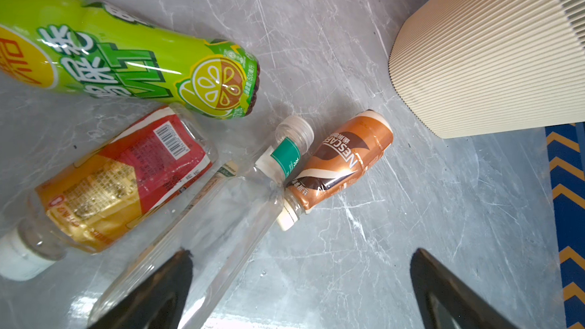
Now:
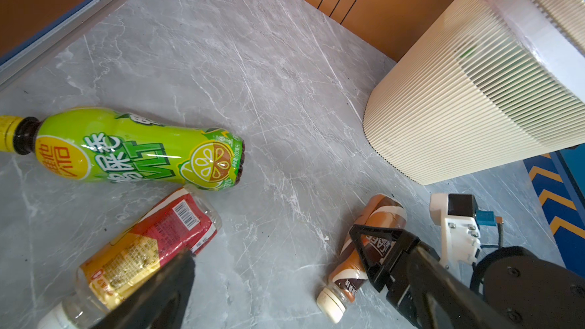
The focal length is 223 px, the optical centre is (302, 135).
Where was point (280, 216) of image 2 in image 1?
hidden
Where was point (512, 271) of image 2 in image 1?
moved
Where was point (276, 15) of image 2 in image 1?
out of view
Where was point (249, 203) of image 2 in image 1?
[251, 135]
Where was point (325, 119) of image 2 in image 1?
[346, 48]
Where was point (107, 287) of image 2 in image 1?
[71, 217]
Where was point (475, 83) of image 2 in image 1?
[568, 12]
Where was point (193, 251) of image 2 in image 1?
[181, 185]
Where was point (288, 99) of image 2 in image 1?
[304, 15]
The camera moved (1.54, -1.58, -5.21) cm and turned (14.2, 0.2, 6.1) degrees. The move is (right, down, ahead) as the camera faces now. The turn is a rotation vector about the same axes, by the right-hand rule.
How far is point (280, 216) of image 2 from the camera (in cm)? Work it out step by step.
In image 1: hidden, so can't triangulate
Depth ≈ 30.5 cm
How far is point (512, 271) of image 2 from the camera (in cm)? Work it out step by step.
In image 1: it moved, so can't triangulate
Depth ≈ 14.7 cm
